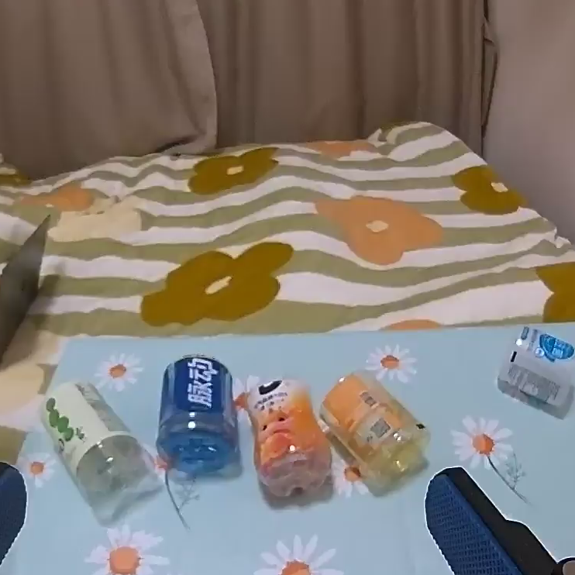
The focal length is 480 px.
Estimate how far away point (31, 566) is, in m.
0.336
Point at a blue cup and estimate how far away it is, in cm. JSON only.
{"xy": [197, 418], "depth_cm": 37.3}
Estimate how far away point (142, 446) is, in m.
0.390
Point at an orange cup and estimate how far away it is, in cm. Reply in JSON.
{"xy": [287, 438], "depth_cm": 35.1}
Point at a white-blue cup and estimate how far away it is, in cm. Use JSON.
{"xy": [538, 368], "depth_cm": 38.5}
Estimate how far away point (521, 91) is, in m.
1.143
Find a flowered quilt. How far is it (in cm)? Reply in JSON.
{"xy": [271, 244], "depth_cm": 96.4}
